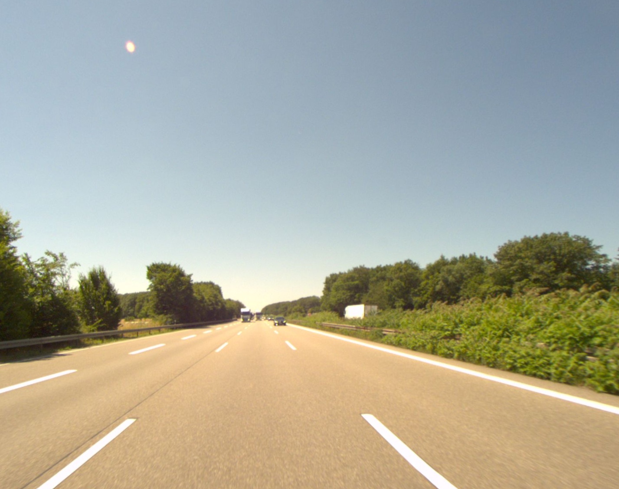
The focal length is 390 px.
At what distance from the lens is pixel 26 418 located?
583cm

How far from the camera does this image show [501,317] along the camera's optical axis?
39.5ft

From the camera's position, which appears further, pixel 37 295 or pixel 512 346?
pixel 37 295

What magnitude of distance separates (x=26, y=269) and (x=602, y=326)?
82.5 feet

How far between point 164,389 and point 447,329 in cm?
1056

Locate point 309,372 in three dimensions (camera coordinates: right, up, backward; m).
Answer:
(-0.07, -3.64, -10.86)

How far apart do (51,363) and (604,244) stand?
10044cm

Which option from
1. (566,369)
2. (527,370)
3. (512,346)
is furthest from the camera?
(512,346)

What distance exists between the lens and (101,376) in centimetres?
1049

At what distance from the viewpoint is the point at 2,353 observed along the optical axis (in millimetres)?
16096

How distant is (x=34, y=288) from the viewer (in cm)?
2051

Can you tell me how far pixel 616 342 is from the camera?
8.40 metres

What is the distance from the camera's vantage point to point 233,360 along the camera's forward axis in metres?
14.2

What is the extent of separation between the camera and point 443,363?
12.5 m

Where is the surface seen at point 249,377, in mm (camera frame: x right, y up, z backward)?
(-1688, -3589, -10130)

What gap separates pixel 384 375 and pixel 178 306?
50300 millimetres

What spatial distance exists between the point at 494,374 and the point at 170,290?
5277 cm

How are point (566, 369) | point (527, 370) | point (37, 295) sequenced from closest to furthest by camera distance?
point (566, 369)
point (527, 370)
point (37, 295)

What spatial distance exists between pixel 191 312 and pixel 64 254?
41208mm

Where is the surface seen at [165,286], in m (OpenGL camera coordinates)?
(-20.82, -5.93, -53.78)

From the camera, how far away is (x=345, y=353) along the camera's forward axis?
15912mm

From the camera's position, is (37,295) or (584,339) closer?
(584,339)

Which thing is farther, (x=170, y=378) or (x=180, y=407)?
(x=170, y=378)
